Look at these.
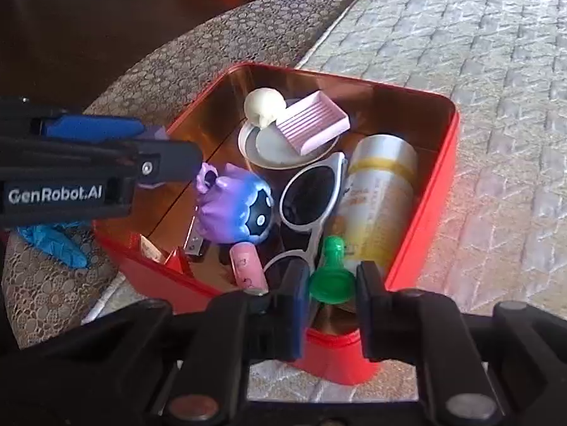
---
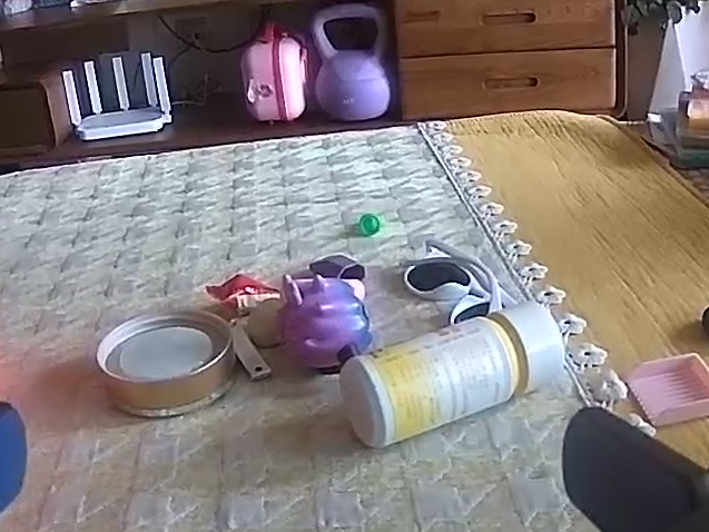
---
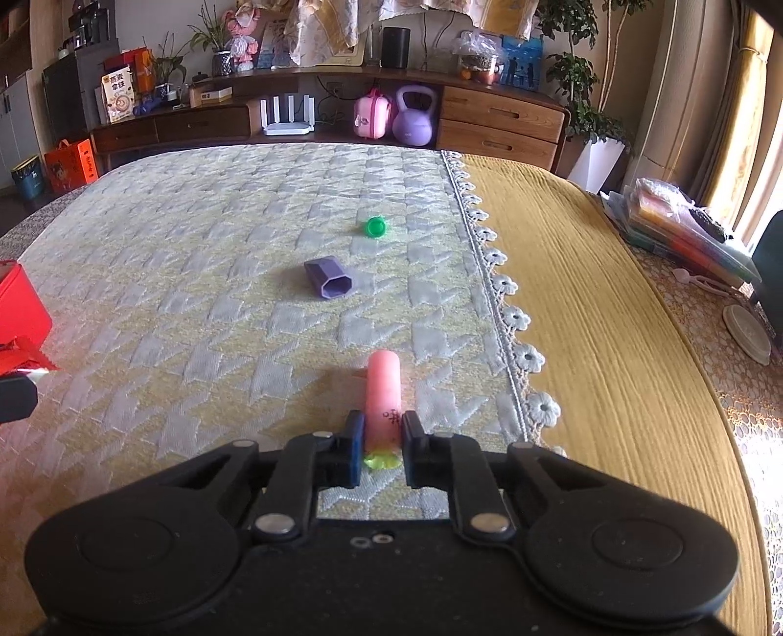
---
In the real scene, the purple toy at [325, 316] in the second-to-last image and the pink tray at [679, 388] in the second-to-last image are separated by 189 millimetres, point to point.
